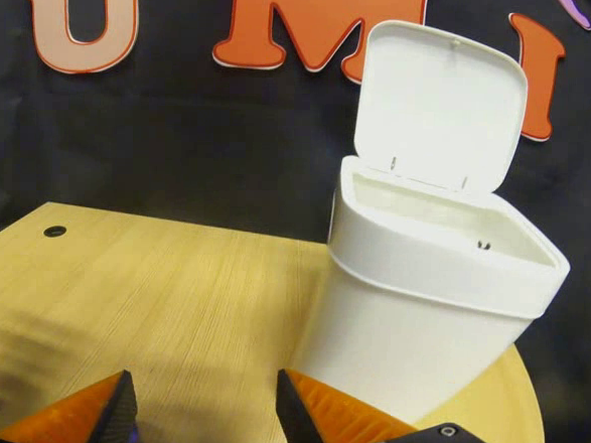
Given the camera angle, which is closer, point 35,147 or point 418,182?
point 418,182

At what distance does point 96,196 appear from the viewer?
25.65 inches

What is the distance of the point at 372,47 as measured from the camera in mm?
292

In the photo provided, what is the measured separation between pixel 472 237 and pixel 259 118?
0.39 metres

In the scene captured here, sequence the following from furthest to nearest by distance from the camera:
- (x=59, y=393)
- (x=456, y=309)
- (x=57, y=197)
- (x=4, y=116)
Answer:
(x=57, y=197) → (x=4, y=116) → (x=59, y=393) → (x=456, y=309)

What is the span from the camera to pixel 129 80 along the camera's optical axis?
47.3 centimetres

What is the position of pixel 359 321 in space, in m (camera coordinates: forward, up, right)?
(0.237, -0.085, 0.054)

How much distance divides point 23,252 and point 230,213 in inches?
17.59

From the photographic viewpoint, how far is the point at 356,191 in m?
0.37

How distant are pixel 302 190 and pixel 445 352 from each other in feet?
1.46

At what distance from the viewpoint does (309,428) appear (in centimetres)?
8.9

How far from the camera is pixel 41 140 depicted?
0.54 meters

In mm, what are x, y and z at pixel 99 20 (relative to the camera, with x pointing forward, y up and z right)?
(386, 420, -301)

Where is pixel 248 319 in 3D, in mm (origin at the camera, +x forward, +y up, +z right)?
(461, -166, -66)

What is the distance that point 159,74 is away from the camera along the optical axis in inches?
18.45

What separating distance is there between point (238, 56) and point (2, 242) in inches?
25.18

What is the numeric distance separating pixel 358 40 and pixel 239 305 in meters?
0.51

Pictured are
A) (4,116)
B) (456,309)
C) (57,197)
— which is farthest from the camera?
(57,197)

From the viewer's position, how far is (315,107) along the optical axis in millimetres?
508

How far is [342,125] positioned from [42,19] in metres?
0.62

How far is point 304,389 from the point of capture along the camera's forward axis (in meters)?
0.12

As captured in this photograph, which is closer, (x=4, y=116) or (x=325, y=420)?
(x=325, y=420)

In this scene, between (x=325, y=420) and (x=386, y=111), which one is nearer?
(x=325, y=420)
